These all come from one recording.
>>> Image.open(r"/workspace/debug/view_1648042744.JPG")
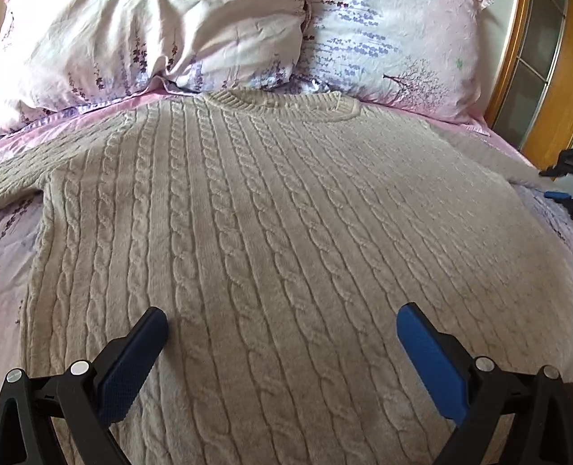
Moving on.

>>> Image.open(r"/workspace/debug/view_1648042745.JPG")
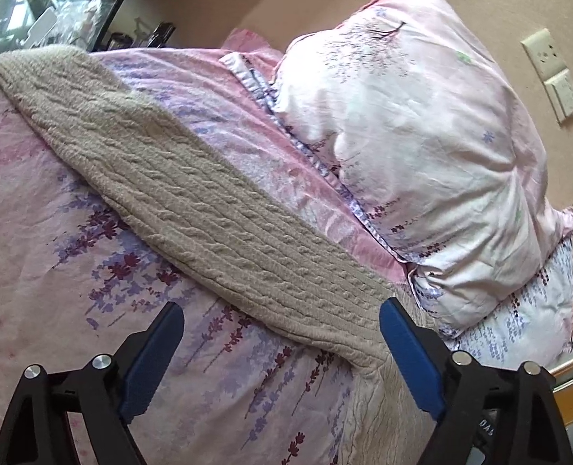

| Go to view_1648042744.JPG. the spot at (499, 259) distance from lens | 0.178m |
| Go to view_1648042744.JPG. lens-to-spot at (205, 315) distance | 0.119m |
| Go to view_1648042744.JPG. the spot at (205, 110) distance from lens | 0.287m |
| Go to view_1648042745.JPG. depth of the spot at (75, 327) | 0.095m |
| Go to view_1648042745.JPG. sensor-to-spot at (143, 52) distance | 0.205m |
